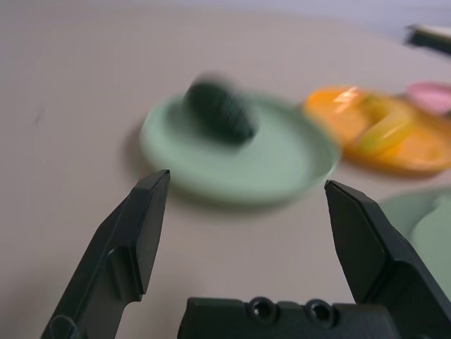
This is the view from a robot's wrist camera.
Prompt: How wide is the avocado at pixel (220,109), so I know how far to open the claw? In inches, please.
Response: ~1.8 inches

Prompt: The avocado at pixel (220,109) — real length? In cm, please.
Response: ~7.8 centimeters

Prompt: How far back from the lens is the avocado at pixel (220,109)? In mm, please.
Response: ~268 millimeters

